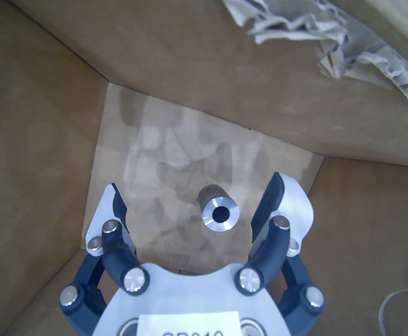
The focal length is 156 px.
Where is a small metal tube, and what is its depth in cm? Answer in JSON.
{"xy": [219, 214], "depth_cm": 16.4}
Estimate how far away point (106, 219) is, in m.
0.086
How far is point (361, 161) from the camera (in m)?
0.159
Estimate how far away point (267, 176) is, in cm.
20.6
